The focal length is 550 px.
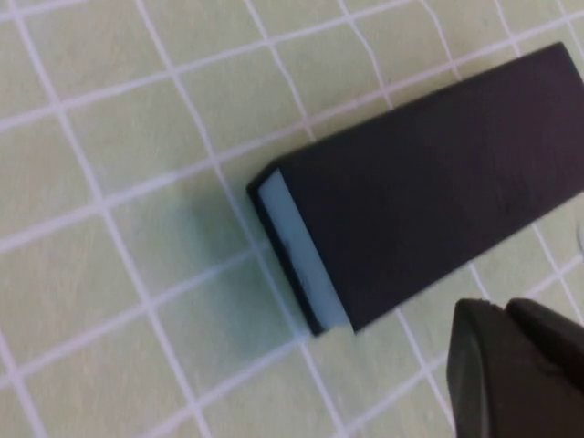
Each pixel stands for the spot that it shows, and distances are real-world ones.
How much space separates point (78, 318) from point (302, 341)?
86mm

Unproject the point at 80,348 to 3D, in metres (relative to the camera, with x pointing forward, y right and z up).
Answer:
(0.195, -0.073, -0.043)

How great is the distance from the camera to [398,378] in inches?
9.22

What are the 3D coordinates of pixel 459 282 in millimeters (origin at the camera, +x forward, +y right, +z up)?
(258, 80, -26)

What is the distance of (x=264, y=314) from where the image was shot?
0.723 ft

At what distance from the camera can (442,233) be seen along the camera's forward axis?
218 mm

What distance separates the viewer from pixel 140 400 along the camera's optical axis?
0.198 m

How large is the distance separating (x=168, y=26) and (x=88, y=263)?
0.107 meters

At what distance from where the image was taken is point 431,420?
234mm

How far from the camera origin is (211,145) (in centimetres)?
23.0

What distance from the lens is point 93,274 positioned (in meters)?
0.204

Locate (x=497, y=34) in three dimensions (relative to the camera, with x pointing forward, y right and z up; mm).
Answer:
(306, 115, 106)

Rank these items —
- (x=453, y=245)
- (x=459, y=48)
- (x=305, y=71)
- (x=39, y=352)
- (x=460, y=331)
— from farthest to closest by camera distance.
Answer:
(x=459, y=48), (x=305, y=71), (x=453, y=245), (x=39, y=352), (x=460, y=331)

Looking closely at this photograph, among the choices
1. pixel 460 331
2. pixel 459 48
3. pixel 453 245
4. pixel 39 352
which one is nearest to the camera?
pixel 460 331

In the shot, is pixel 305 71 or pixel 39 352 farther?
pixel 305 71

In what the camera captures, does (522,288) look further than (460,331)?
Yes

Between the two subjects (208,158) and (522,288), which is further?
(522,288)

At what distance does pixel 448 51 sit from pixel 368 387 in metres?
0.177

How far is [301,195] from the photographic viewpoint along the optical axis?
19.8 centimetres

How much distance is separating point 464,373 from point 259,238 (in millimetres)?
135

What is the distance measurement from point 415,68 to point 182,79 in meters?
0.120

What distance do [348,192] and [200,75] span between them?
85mm

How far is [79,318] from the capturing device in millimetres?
198
